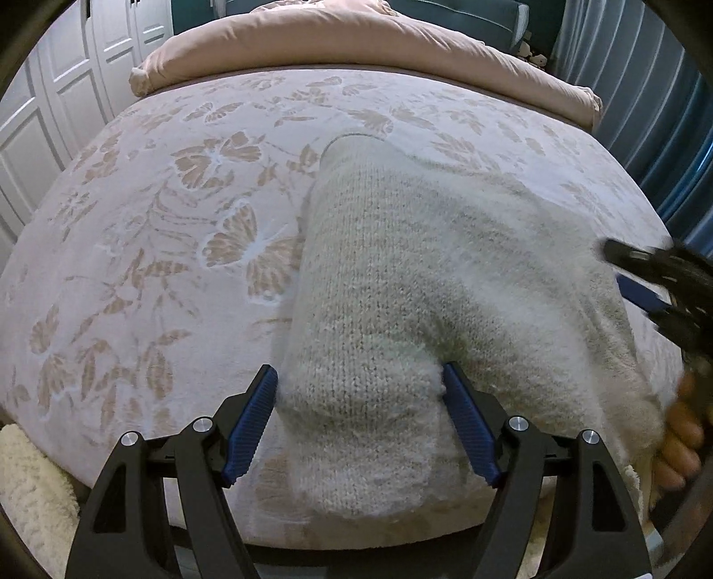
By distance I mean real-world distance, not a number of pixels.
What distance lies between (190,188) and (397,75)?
60.9 cm

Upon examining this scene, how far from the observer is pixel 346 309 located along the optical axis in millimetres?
107

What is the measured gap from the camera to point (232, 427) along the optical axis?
72 millimetres

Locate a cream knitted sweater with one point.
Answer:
(437, 276)

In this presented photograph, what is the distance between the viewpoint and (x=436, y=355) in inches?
4.17

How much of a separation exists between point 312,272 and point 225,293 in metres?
0.098

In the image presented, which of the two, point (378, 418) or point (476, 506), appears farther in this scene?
point (476, 506)

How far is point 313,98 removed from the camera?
1.260 ft

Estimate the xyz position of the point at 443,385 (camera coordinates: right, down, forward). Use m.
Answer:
(0.034, 0.034, 0.102)

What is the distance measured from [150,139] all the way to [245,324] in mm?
425

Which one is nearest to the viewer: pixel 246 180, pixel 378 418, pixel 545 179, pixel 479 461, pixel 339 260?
pixel 479 461

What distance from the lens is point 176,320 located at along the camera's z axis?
17.2cm

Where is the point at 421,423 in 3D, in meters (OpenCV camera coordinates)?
(0.024, 0.046, 0.094)

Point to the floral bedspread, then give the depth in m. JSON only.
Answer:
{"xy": [156, 232], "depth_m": 0.212}

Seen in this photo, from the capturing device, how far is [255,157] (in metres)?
0.277

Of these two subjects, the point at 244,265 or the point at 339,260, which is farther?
the point at 244,265

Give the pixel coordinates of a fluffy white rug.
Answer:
[31, 495]

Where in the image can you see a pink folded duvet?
[356, 40]

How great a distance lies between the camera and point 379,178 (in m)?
0.144

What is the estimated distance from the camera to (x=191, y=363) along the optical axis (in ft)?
0.521
